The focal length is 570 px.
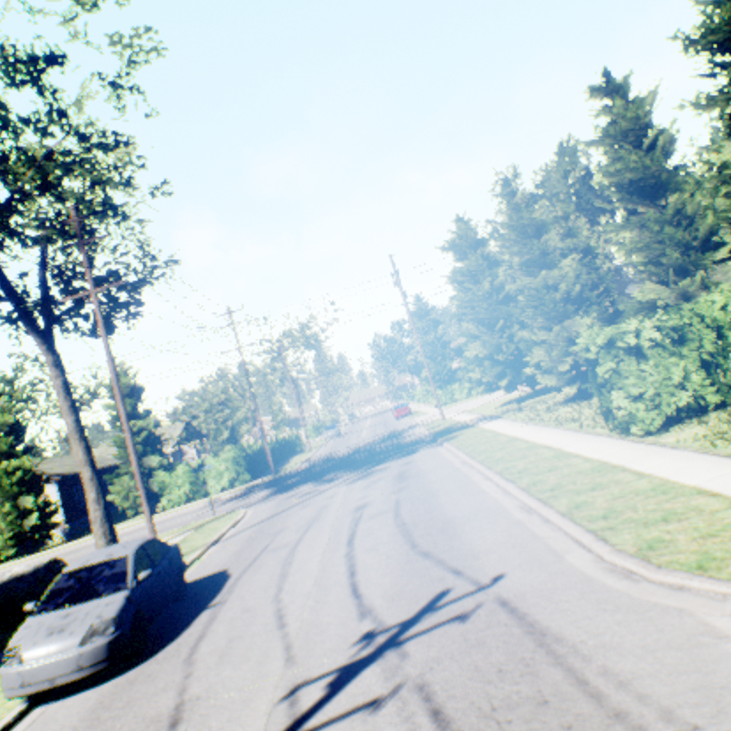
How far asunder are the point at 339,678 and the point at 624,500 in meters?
5.29

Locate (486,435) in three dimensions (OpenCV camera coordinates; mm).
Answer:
(5033, 2744, 23363)

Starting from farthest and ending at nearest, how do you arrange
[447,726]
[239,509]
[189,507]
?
[189,507]
[239,509]
[447,726]

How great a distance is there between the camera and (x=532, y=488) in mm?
12183

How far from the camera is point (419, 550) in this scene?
35.9 feet

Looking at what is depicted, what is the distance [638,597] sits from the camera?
20.6ft

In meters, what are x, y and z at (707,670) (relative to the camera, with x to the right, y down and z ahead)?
(2.79, 2.44, 4.74)

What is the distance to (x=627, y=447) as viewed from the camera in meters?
12.9

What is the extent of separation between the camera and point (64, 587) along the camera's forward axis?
1116cm

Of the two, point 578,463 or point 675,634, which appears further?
point 578,463

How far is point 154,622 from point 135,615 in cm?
120

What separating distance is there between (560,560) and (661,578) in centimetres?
184

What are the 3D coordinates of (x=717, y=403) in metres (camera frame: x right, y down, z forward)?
(9.41, 0.96, 14.78)

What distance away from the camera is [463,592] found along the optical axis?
821 cm

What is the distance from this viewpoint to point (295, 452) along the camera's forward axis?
60.3 m

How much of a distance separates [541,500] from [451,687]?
18.9 ft

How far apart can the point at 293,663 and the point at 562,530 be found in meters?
4.51

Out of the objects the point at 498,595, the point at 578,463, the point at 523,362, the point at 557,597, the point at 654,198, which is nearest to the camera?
the point at 557,597

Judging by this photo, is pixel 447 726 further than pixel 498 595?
No

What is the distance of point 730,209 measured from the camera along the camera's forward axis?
26049 mm

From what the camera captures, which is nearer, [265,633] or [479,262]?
[265,633]

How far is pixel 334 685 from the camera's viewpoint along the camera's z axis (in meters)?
6.81

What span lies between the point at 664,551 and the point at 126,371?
4045 cm
